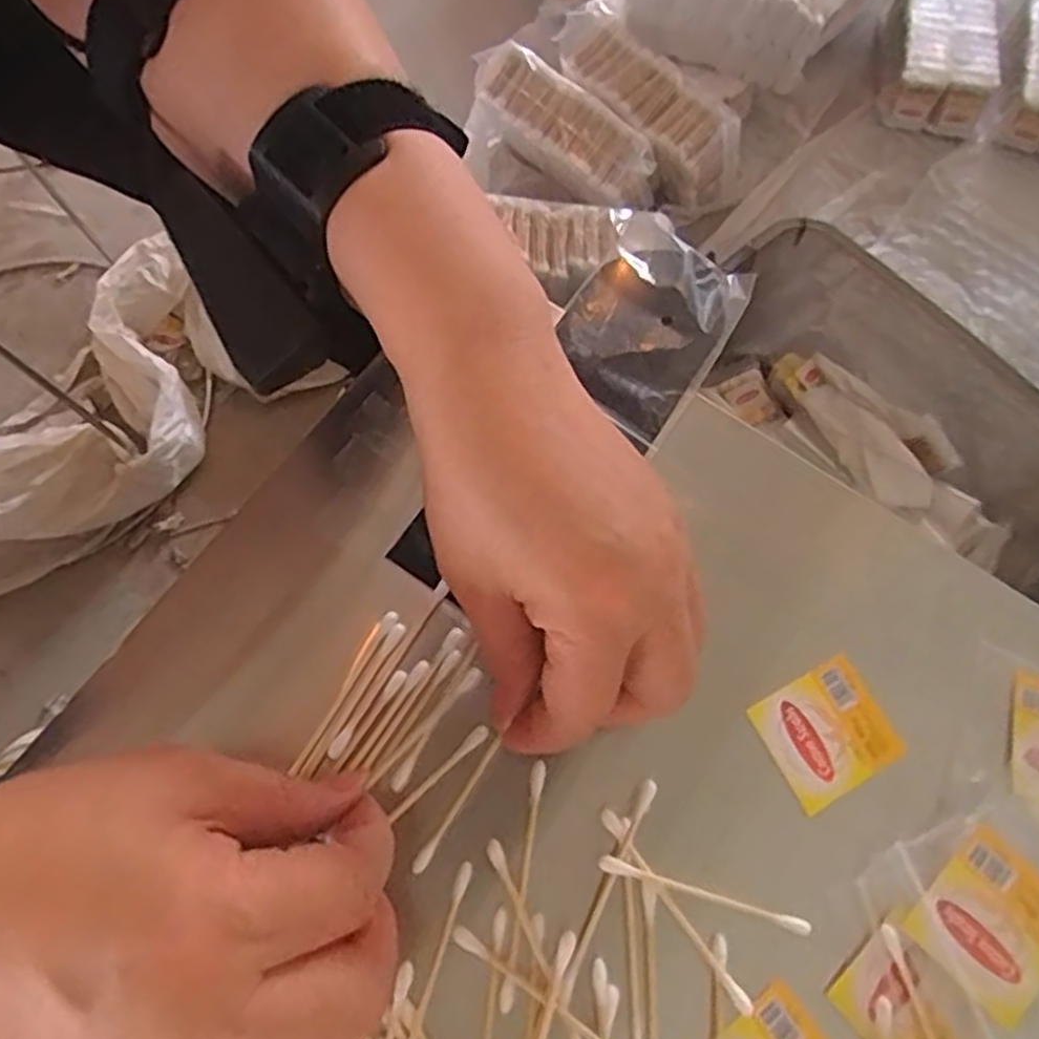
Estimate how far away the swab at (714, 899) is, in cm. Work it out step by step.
Edge pixels: (600, 861), (810, 934)
Real span ≈ 7.1 cm
Span in pixels = √((810 − 600)² + (934 − 861)²) = 222 px
Focal length ≈ 780 px
Distance = focal length × real span ÷ span in pixels = 780 × 7.1 ÷ 222 = 24.9 cm
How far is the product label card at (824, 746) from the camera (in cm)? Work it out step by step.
Edge pixels: (792, 680), (859, 787)
Real span ≈ 4.5 cm
Span in pixels = √((859 − 792)² + (787 − 680)²) = 126 px
Distance = focal length × real span ÷ span in pixels = 780 × 4.5 ÷ 126 = 27.9 cm
